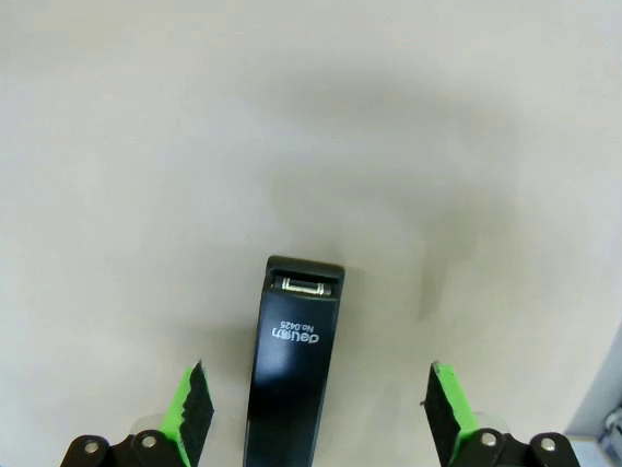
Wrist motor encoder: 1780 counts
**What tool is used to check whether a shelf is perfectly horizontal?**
A spirit level

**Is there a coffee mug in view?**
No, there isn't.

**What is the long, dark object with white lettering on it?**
A stapler

**Which is farther from the spot the photo was taken from, the surface at (245,228) or the surface at (73,390)?**
the surface at (73,390)

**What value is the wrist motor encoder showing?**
1780 counts

**From where this photo was taken, how far away is the black stapler at (290,384)?**
5.3 in

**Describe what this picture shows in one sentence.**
A black stapler lies on a plain pale surface between the two black and green fingers of a gripper.

